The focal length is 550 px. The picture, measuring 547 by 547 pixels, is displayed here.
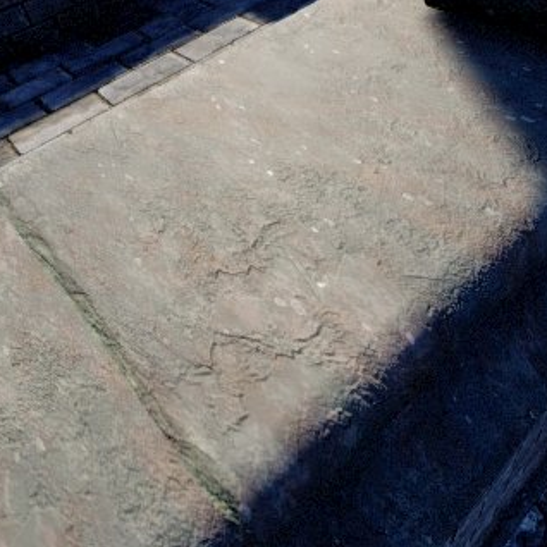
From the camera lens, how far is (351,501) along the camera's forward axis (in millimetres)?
1045

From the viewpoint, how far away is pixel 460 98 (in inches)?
48.7

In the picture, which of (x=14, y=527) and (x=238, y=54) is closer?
(x=14, y=527)

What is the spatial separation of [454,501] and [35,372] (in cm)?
80

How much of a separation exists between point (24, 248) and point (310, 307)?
1.93ft

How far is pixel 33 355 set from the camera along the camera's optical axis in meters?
0.93

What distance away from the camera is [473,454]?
1.17 meters

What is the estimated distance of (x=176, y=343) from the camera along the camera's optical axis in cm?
92

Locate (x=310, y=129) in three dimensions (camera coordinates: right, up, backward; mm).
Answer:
(84, 333, -1230)

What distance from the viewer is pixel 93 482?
0.80 m

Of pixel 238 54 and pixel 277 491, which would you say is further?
pixel 238 54

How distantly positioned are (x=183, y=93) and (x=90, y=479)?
3.12 ft

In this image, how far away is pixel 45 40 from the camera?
3.97 metres

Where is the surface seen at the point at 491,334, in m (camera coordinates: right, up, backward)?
(0.43, -0.11, -1.19)

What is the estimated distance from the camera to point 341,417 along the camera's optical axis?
33.5 inches

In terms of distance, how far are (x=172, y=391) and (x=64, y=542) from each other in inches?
8.9

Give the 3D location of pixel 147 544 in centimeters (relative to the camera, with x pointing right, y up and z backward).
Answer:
(-16, -32, -75)

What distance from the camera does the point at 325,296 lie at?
948 millimetres

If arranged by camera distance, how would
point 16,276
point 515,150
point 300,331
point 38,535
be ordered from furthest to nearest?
point 515,150
point 16,276
point 300,331
point 38,535

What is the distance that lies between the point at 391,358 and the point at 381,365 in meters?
0.02

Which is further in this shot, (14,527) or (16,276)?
(16,276)

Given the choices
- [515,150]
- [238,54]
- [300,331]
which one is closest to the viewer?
[300,331]

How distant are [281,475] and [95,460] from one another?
0.26 metres
